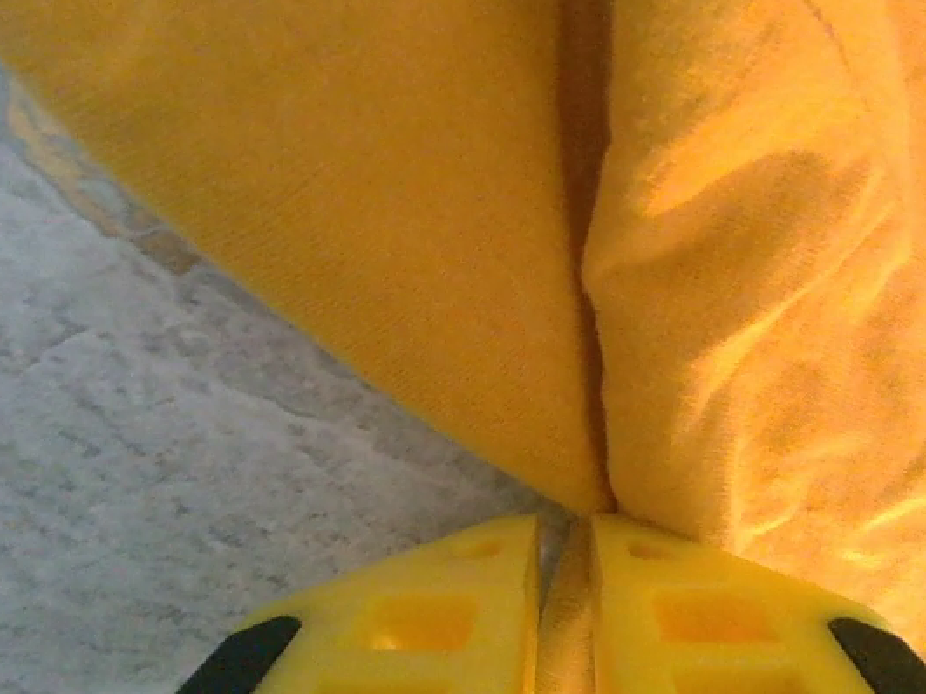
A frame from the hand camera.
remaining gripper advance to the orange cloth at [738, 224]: 0.8 cm
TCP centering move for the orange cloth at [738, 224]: 2.0 cm right and 4.4 cm up
